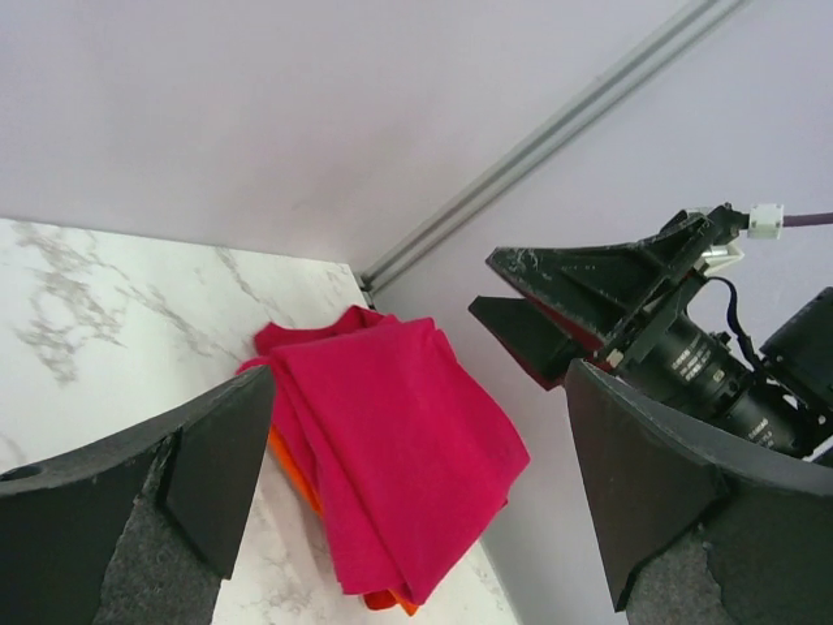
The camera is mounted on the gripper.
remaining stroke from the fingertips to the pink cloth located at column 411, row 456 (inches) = 4.1
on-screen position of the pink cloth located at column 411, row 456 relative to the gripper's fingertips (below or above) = below
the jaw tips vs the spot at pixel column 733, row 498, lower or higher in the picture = higher
